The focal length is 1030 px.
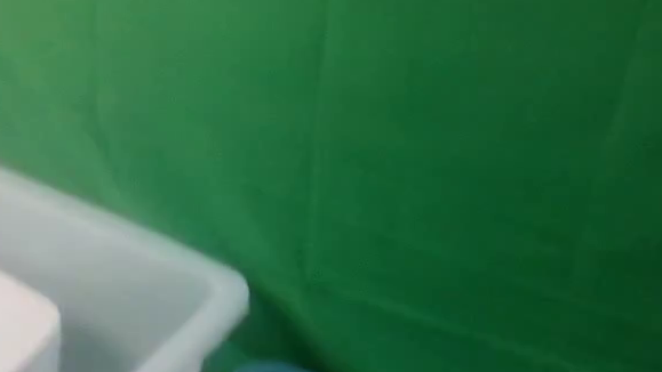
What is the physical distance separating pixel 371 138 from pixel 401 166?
2.8cm

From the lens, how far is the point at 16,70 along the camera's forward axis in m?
0.82

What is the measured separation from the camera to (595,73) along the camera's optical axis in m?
0.62

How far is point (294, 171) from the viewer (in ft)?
2.42

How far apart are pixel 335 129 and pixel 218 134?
0.10 metres

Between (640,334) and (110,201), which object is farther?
(110,201)

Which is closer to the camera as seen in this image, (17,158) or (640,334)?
(640,334)

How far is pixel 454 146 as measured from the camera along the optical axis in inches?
26.59

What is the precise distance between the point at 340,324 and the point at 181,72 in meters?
0.22

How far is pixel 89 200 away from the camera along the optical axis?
32.70 inches

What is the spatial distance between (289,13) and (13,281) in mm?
331

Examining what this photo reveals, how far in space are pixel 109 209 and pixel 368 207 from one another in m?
0.23

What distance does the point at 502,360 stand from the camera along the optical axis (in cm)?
71.1

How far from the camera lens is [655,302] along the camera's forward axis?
0.65 metres

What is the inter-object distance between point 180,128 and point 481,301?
0.26m

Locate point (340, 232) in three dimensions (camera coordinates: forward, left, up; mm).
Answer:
(736, -7, -33)

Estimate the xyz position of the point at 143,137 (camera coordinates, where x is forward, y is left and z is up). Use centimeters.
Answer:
(78.7, 14.1, 3.6)

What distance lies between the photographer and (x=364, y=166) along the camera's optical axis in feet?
2.33

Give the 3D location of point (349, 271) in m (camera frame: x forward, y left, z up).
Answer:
(0.744, -0.013, -0.061)

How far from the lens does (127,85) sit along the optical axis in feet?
2.55
